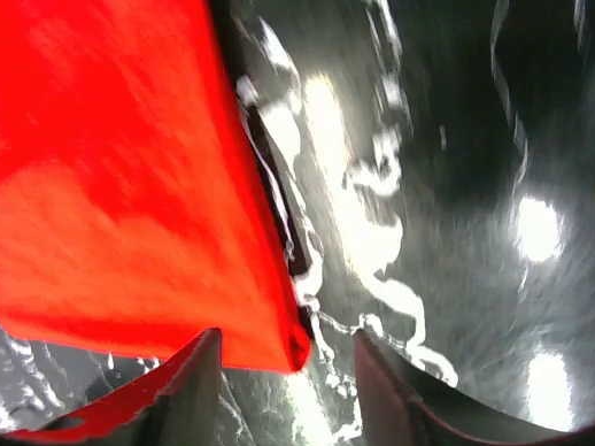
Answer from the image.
What's the fingertip-to-target distance if the target is the red cloth @ (92, 192)? Measure in centimetres. Answer in JSON.
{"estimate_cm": 12}
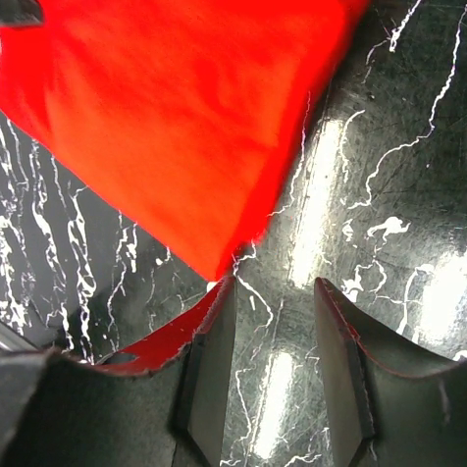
What's the fingertip-to-target distance if the target is the red cloth @ (169, 99)? Measure in centimetres. Answer in JSON.
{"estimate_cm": 15}
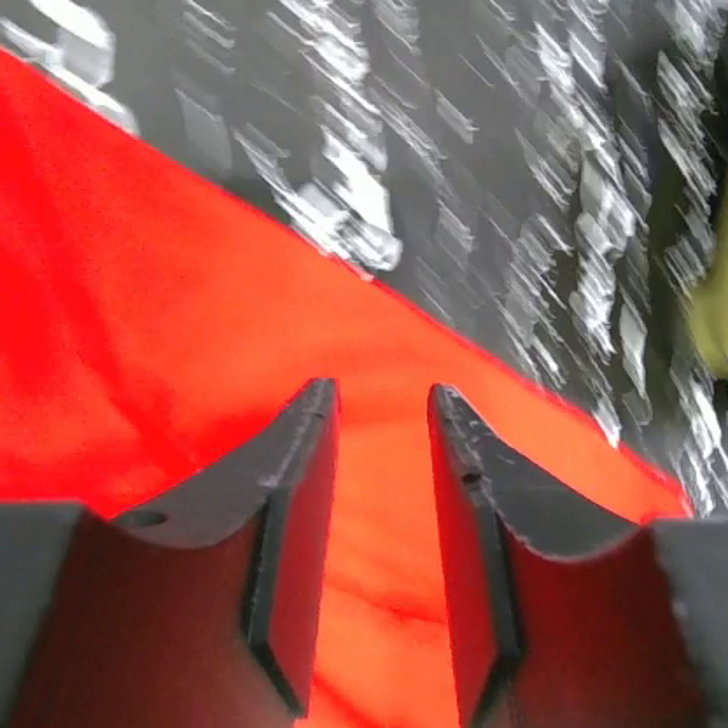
What's the fingertip-to-target distance if the target is the red cloth @ (67, 321)? Measure in centimetres. Answer in JSON.
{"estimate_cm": 18}
